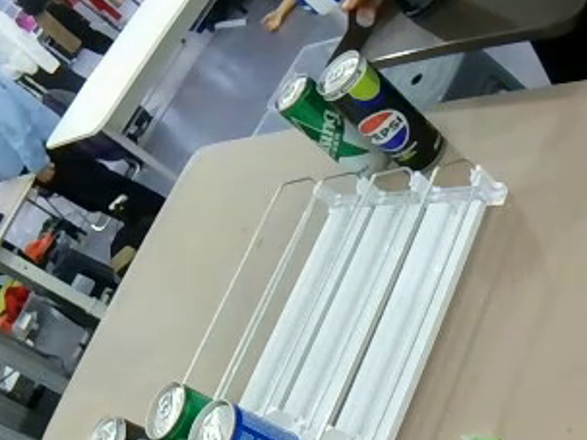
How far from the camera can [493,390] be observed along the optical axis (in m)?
0.500

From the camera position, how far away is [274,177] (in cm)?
94.9

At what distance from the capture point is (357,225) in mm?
734

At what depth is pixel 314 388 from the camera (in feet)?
2.097

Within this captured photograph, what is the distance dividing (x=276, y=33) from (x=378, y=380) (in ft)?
11.336

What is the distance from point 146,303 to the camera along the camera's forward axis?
40.73 inches

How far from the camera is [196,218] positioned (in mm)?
1068

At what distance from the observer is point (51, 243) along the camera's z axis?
3.339 metres

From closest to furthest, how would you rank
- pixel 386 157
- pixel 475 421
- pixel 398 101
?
pixel 475 421
pixel 398 101
pixel 386 157

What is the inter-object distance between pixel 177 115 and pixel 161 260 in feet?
10.744

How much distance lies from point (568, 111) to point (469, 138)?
11.3 cm

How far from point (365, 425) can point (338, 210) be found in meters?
0.276

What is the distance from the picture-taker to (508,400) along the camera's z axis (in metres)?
0.485

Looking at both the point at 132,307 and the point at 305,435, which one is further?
the point at 132,307

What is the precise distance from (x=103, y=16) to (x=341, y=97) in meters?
4.049

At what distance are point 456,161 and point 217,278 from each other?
1.210 ft

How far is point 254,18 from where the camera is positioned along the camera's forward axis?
13.899 ft

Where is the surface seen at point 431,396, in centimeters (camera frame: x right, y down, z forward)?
(10.9, 13.9, 54.3)

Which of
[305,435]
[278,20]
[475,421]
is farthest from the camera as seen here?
[278,20]

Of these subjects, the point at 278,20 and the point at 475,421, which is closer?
the point at 475,421

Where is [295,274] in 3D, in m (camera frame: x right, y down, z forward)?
(0.002, 0.060, 0.784)

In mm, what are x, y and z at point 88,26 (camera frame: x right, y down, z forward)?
(-1291, -1234, 4238)
